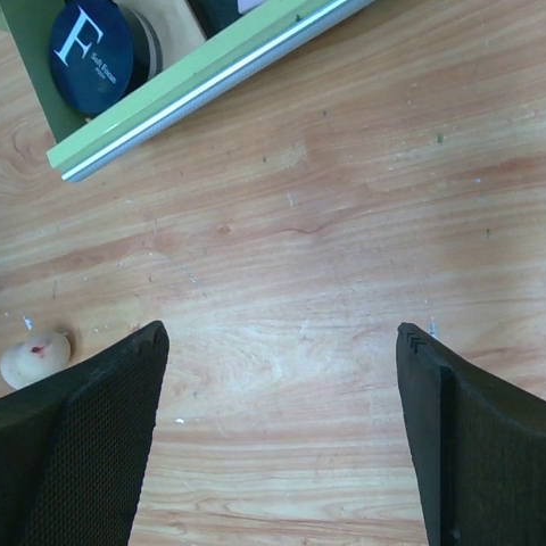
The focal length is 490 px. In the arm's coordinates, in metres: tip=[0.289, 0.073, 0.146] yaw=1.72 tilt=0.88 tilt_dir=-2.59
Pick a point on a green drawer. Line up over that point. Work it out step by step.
Green drawer: pixel (284, 22)
Spot straight below the gripper: (395, 287)
Offset right in the picture ≈ -0.033 m
Offset up in the picture ≈ 0.121 m
Picture right, in the arm's axes = (cos(yaw), sin(yaw)) = (cos(1.72), sin(1.72)) = (-0.149, 0.989)
Picture up, in the arm's axes = (-sin(yaw), cos(yaw)) = (-0.989, -0.149)
Move = offset right · picture right + offset up · picture up = -0.033 · (-0.149, 0.989) + 0.121 · (-0.989, -0.149) = (-0.115, -0.051) m
Goal = tip + move = (0.289, 0.073) + (-0.115, -0.051) = (0.174, 0.022) m
Distance to move = √((-0.115)² + (-0.051)²) = 0.126 m
Already lined up (within 0.02 m)? 0.126 ≥ 0.02, so no
